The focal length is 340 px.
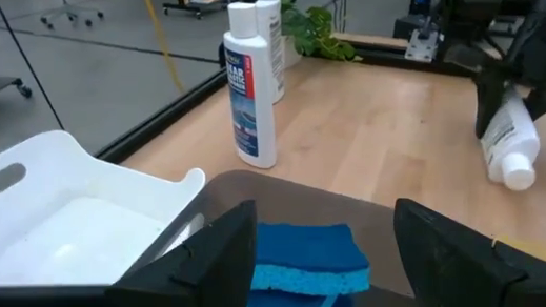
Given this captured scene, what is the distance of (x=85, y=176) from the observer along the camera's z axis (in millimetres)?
361

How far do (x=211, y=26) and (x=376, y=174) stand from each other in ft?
13.00

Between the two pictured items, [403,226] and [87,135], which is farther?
[87,135]

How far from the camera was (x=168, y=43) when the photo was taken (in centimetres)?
358.7

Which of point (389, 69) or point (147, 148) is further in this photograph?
point (389, 69)

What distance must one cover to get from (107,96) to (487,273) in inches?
114.93

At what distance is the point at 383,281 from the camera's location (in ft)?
0.89

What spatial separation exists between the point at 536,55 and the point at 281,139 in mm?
301

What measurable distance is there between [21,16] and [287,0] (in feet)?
17.30

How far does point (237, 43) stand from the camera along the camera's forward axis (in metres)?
0.34

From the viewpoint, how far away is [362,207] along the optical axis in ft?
0.80

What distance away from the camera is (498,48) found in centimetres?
40.0

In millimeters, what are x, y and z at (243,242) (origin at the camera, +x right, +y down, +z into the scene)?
(-7, 22, 87)

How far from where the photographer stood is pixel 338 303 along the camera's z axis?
213 millimetres

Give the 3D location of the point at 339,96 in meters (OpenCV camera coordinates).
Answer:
(0.109, -0.094, 0.556)

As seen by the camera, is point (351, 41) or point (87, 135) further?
point (87, 135)

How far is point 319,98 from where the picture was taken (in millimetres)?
552
